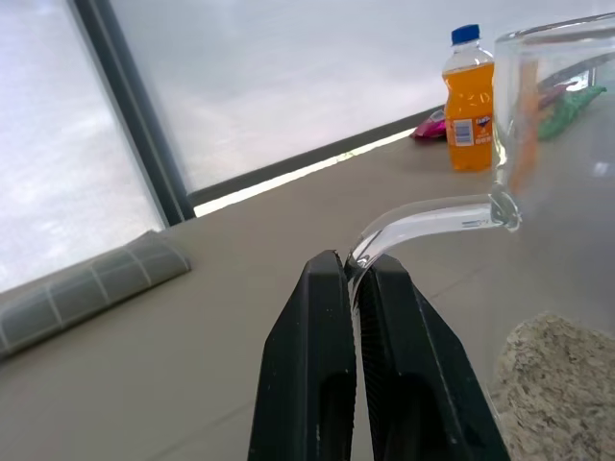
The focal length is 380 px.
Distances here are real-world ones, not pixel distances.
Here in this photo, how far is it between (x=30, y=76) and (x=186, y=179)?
0.27 m

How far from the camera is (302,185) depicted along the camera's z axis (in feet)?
1.82

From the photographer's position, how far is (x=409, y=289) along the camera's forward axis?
0.247 feet

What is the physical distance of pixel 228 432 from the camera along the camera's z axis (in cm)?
19.1

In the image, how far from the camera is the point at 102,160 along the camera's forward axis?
63.4 cm

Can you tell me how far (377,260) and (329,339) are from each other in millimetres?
27

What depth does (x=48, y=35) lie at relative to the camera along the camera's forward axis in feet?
1.83

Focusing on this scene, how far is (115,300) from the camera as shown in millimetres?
340

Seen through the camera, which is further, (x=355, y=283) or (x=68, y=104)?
(x=68, y=104)

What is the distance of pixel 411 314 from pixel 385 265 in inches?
0.62

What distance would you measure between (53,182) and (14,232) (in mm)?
98

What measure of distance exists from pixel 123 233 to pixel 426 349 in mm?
694

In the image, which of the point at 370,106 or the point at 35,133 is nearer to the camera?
the point at 35,133

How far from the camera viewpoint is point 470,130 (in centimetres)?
41.1

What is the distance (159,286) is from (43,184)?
0.39 meters

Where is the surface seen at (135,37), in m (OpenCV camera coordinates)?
(-0.278, -0.318, 0.606)

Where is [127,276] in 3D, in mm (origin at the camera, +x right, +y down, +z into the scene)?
(-167, 39, 349)

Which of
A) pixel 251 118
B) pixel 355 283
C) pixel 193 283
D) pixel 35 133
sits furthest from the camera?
pixel 251 118

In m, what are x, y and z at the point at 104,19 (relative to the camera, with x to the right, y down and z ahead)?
(-0.317, -0.336, 0.584)

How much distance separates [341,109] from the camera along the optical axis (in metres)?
0.78

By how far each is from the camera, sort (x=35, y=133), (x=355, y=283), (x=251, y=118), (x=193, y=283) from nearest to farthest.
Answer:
(x=355, y=283) < (x=193, y=283) < (x=35, y=133) < (x=251, y=118)

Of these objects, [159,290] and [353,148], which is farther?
[353,148]

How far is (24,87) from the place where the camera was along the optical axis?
56.1 centimetres
